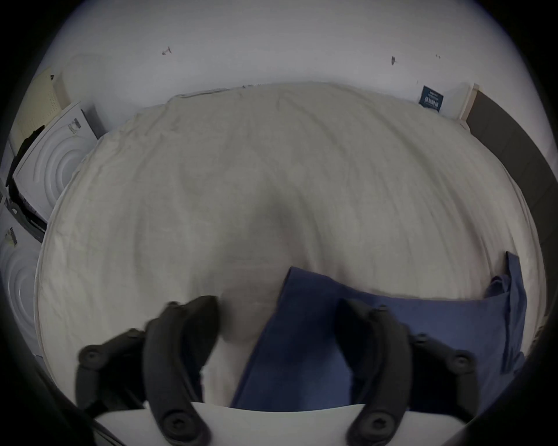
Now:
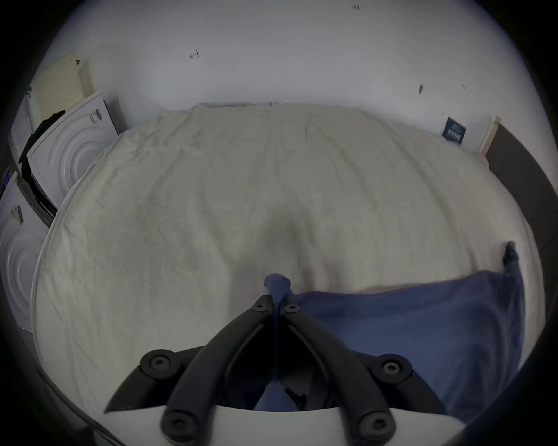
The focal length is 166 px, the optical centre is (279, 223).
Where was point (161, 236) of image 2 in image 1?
[147, 208]
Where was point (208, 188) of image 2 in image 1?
[189, 160]
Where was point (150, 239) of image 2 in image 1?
[137, 213]
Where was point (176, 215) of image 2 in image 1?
[160, 187]
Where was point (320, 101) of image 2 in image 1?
[293, 80]
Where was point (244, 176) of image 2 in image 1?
[222, 145]
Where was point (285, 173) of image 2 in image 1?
[260, 137]
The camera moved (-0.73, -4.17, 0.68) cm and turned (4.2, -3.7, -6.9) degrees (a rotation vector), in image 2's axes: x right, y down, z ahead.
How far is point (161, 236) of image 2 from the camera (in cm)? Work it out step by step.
Match in image 1: (147, 208)
Lens distortion: too large to triangulate
Depth by eye ≈ 17.4 cm
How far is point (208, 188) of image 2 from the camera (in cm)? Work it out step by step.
Match in image 1: (189, 160)
Lens distortion: too large to triangulate
Depth by eye ≈ 21.8 cm
